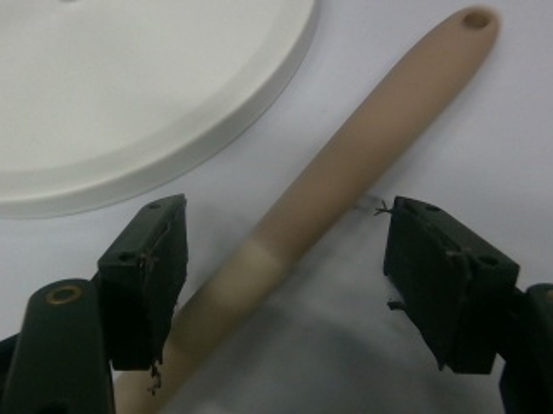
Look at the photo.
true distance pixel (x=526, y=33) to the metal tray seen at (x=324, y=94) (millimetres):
Not in view
spatula position in the image:
(x=332, y=176)
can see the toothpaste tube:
No
